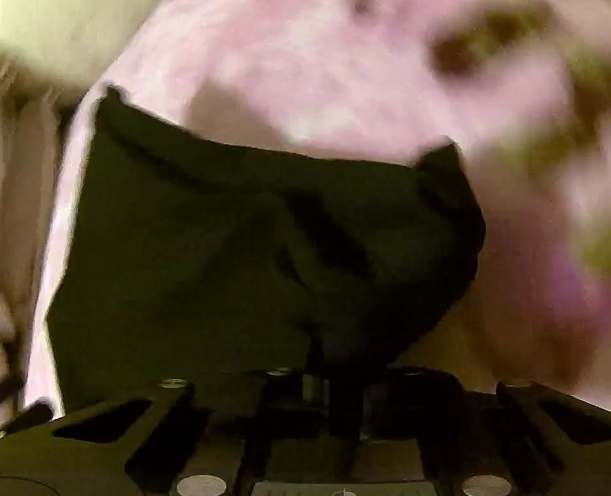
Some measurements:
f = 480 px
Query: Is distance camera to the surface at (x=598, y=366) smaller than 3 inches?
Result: No.
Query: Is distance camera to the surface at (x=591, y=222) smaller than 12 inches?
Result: Yes.
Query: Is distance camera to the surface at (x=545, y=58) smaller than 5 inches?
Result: No.
